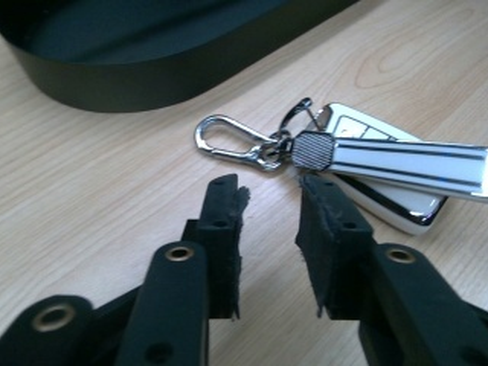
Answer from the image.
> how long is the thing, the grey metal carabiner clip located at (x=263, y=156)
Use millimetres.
~45 mm
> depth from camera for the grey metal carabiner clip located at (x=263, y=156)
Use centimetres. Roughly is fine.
~16 cm
